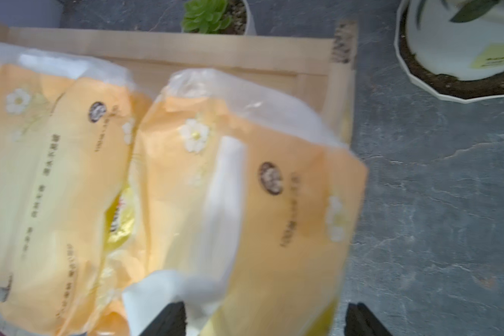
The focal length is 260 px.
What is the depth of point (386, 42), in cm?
32.6
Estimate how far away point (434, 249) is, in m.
0.293
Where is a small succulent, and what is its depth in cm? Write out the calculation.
Location: (204, 19)
Opposite edges: (185, 9), (225, 9)
Size in pixels = 225 - 185 = 40 px
Actual size ≈ 4.7 cm
Depth = focal length * actual size / size in pixels = 260 * 4.7 / 40 = 30.6 cm
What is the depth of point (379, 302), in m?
0.306
